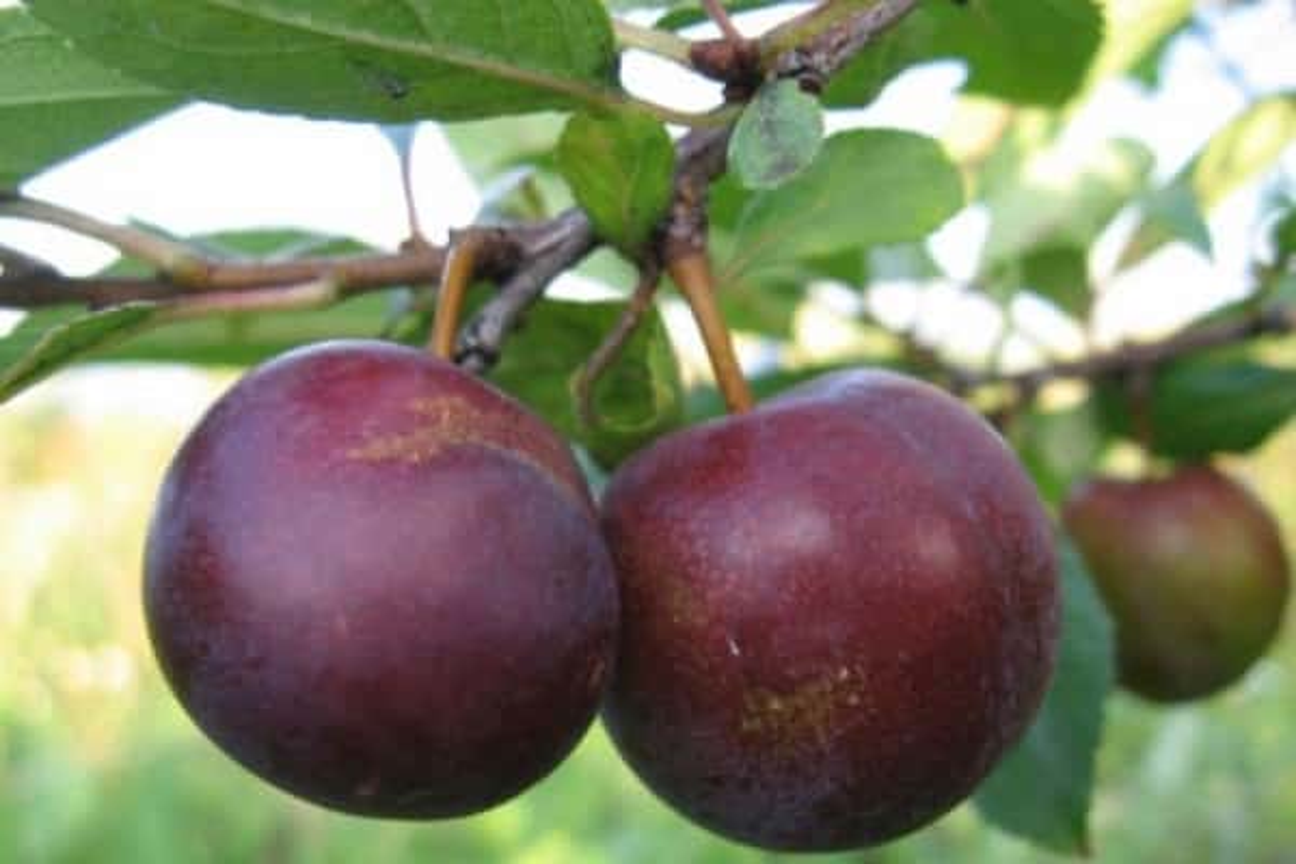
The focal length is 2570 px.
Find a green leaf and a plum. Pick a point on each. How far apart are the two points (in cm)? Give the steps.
Green leaf: at (1059, 731), depth ≈ 27.3 cm
Plum: at (828, 612), depth ≈ 20.5 cm
Gap across the image ≈ 3.4 cm
Depth gap = 27.3 - 20.5 = 6.8 cm
Straight-line distance = √(gap across the image² + depth gap²) = √(3.4² + 6.8²) = 7.6 cm
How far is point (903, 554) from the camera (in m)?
0.207
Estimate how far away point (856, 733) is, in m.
0.208
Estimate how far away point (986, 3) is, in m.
0.275
